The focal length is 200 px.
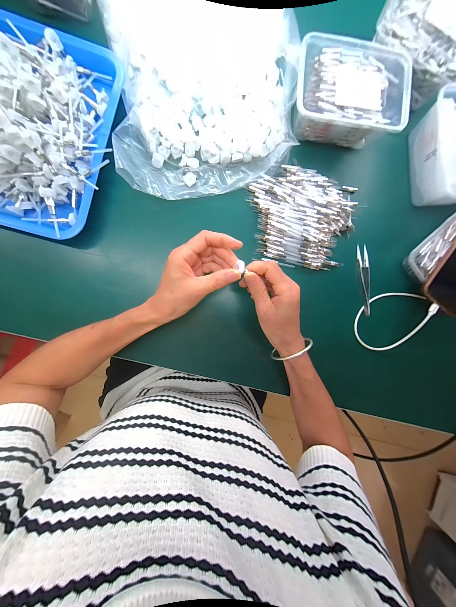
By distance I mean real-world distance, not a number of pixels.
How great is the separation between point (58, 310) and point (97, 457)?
0.748 ft

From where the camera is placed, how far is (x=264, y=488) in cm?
20.5

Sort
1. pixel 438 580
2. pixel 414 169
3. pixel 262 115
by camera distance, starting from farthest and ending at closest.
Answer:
pixel 438 580, pixel 414 169, pixel 262 115

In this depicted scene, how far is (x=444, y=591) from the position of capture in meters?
1.142

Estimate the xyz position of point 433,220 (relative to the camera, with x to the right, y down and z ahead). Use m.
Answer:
(0.366, -0.147, 0.353)

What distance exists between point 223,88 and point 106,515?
22.01 inches

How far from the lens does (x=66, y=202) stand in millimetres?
301

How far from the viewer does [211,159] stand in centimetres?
32.4

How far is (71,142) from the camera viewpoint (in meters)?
0.278

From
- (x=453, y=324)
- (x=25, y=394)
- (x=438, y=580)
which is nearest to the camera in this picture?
(x=25, y=394)

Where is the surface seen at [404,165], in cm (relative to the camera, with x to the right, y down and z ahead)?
(33.1, -25.9, 37.0)

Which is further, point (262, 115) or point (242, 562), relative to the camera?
point (262, 115)

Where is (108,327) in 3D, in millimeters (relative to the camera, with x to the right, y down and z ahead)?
(-152, 31, 252)

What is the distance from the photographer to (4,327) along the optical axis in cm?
30.5

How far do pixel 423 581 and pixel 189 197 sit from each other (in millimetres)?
2442

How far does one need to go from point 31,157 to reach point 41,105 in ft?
0.239

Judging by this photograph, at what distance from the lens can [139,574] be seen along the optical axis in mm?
131

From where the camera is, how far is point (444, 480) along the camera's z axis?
130.1cm

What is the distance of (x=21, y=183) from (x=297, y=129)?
1.396 feet

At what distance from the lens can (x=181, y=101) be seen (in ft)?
1.059

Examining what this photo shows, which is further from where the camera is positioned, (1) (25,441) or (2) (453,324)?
(2) (453,324)

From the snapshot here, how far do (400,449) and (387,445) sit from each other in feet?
0.212

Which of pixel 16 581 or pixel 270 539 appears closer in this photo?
pixel 16 581
